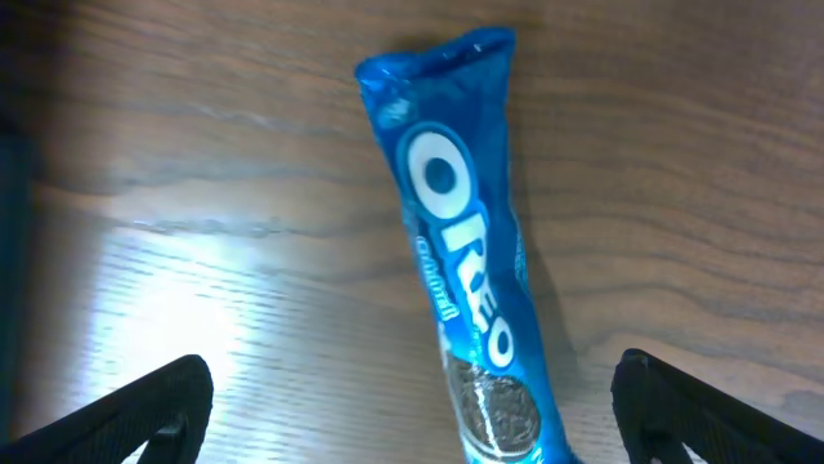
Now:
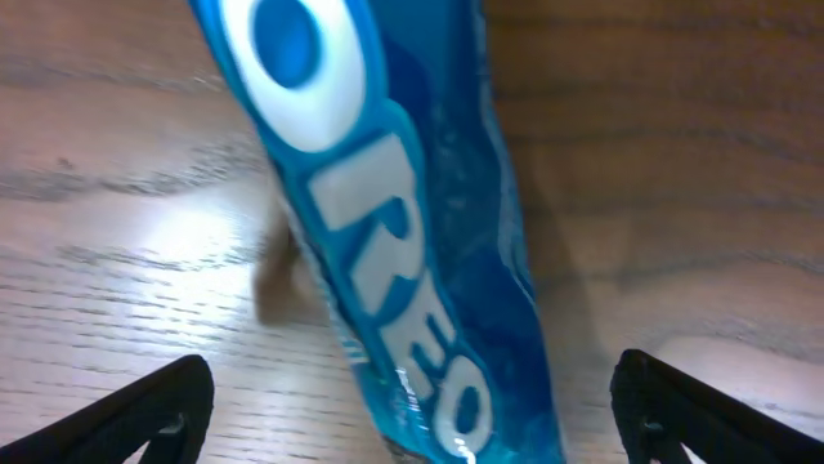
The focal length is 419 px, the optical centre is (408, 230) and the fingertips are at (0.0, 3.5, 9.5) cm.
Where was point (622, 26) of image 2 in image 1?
[573, 161]
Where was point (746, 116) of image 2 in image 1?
[640, 208]
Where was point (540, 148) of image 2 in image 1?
[534, 221]
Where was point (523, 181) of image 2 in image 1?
[525, 236]
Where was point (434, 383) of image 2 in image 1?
[489, 325]
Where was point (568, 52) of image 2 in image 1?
[548, 173]
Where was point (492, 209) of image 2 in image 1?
[513, 248]
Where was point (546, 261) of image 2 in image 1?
[538, 282]
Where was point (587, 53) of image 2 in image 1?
[557, 174]
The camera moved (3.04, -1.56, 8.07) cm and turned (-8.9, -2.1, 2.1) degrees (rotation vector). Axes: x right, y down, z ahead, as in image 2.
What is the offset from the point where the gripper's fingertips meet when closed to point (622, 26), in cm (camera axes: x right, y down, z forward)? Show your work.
In image 1: (573, 161)
Lens distortion: small
With the camera's turn undone = (573, 161) rotated by (8.9, 2.1, -2.1) degrees = (594, 83)
Parallax in y = 83 - 26 = 57 px
Pixels from centre = 83 - 230 = -147 px
Depth = (focal length · move down - pixels from centre · move ahead) / parallax = (419 · (-1.56) - (-147) · 8.07) / 57 = (-653.64 - (-1186.29)) / 57 = 532.65 / 57 = 9.3 cm
Right of the camera = (x - centre x) · depth / focal length = (622 - 408) · 9.3 / 419 = 4.7 cm
Down from the camera = (y - centre y) · depth / focal length = (26 - 230) · 9.3 / 419 = -4.5 cm
From the fingertips = (right, down, depth) - fingertips = (4.7, -4.5, 9.3) - (0.0, 3.5, 9.5) = (4.7, -8.0, -0.2) cm
Would closing now pinch that exact spot? no
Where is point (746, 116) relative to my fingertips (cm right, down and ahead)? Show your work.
In image 1: (640, 208)
Lens distortion: small
With the camera's turn undone = (640, 208) rotated by (8.9, 2.1, -2.1) degrees = (664, 131)
Parallax in x = 664 - 746 = -82 px
Pixels from centre = 664 - 408 = 256 px
Depth = (focal length · move right - pixels from centre · move ahead) / parallax = (419 · 3.04 - 256 · 8.07) / (-82) = (1273.76 - 2065.92) / (-82) = -792.16 / (-82) = 9.7 cm
Right of the camera = (x - centre x) · depth / focal length = (746 - 408) · 9.7 / 419 = 7.8 cm
Down from the camera = (y - centre y) · depth / focal length = (116 - 230) · 9.7 / 419 = -2.6 cm
From the fingertips = (right, down, depth) - fingertips = (7.8, -2.6, 9.7) - (0.0, 3.5, 9.5) = (7.8, -6.1, 0.2) cm
Would closing now pinch that exact spot? no
